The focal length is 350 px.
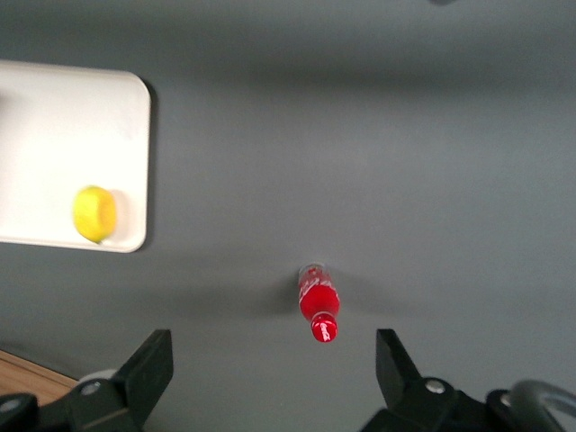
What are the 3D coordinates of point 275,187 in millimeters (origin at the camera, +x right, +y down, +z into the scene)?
(-24, -43, 523)

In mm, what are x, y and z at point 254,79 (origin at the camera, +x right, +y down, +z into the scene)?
(-55, -200, 505)

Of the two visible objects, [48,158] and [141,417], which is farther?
[48,158]

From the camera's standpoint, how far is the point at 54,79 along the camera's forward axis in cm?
50.1

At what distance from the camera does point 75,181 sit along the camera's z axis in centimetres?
51.8

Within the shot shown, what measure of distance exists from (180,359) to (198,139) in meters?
0.350

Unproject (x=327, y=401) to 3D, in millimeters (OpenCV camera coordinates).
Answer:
(58, 305, 568)

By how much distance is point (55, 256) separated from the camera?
1.746 feet

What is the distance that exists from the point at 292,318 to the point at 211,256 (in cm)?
15.9

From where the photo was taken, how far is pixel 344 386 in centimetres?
56.4

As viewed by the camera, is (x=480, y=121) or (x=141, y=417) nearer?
(x=141, y=417)

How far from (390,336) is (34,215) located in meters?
0.585

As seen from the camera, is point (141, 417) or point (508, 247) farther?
point (508, 247)

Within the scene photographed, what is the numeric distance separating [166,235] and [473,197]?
1.554 ft

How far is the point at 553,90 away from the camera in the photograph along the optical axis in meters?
0.509

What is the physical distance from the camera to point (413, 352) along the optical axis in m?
0.555

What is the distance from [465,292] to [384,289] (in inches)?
5.10

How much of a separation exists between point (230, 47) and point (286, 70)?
0.285 feet

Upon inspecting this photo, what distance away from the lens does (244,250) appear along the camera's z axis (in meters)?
0.534

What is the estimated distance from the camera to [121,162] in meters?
0.516

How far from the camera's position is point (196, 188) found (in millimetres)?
522
